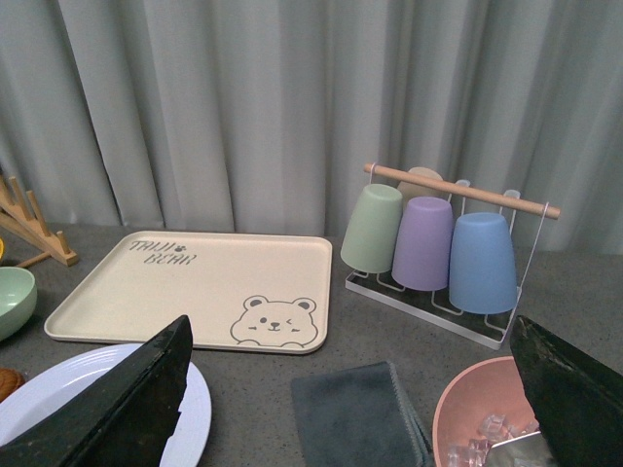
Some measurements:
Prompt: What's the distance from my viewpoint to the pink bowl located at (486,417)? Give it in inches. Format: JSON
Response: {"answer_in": 14.0}

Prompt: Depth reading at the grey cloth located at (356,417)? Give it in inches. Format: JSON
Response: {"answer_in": 15.6}

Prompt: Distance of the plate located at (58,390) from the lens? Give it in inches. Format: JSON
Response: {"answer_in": 16.1}

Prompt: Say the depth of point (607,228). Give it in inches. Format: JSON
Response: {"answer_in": 27.3}

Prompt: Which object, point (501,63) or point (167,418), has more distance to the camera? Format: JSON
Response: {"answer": "point (501,63)"}

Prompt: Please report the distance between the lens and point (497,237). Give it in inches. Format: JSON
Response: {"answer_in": 17.3}

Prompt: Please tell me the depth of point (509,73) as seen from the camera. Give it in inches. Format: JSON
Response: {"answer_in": 23.3}

